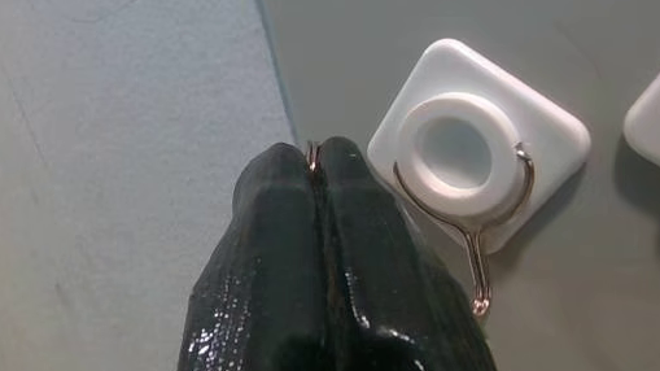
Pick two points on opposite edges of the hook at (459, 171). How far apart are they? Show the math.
True size ≈ 3.9 cm
Edges: (382, 120), (529, 218)
Apparent size = √((529 − 382)² + (218 − 120)²) = 177 px
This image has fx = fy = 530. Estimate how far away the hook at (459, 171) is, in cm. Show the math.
Distance = focal length × true size ÷ apparent size = 530 × 3.9 ÷ 177 = 11.7 cm
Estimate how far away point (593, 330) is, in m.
0.11
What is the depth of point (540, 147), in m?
0.11
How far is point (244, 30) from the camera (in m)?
0.17
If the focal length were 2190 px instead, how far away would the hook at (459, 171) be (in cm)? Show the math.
Distance = focal length × true size ÷ apparent size = 2190 × 3.9 ÷ 177 = 48.3 cm
